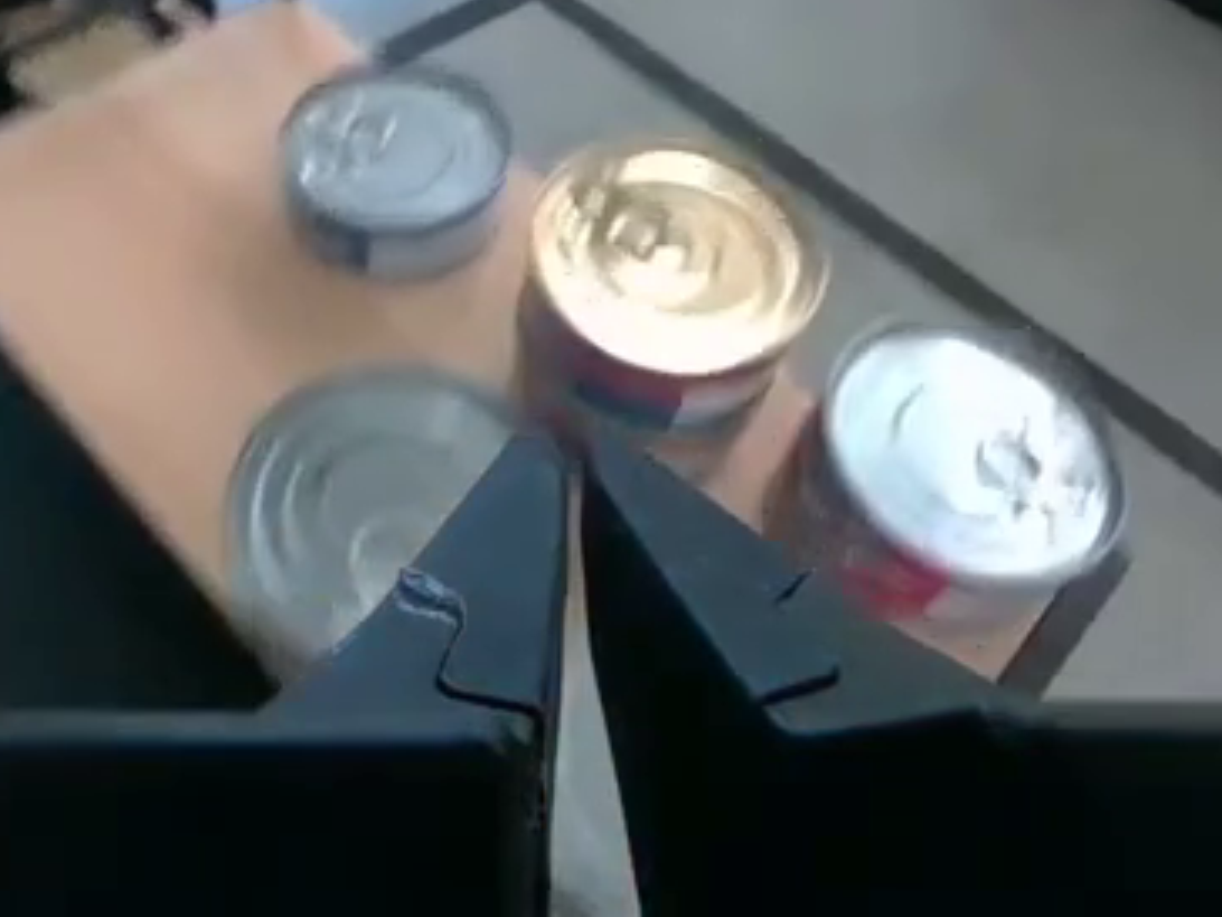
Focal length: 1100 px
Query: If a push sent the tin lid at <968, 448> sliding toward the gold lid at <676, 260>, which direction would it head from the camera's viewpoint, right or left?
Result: left
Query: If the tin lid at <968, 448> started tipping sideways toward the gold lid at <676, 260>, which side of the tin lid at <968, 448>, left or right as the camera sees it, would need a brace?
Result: left
